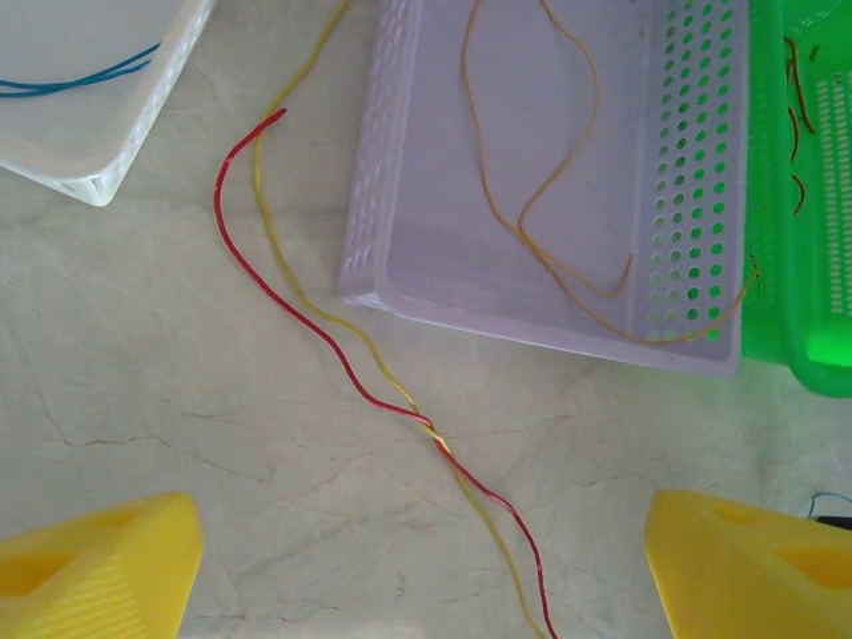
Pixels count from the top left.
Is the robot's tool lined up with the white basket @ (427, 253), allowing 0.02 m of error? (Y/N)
N
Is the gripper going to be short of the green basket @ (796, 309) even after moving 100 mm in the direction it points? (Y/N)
Y
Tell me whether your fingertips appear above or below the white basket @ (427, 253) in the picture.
below
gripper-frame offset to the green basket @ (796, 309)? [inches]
9.7 in to the right, 2.7 in down, 9.3 in forward
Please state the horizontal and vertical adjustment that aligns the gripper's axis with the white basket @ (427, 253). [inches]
0.2 in to the right, 1.3 in down
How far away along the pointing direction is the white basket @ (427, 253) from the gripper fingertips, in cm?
24.2 cm
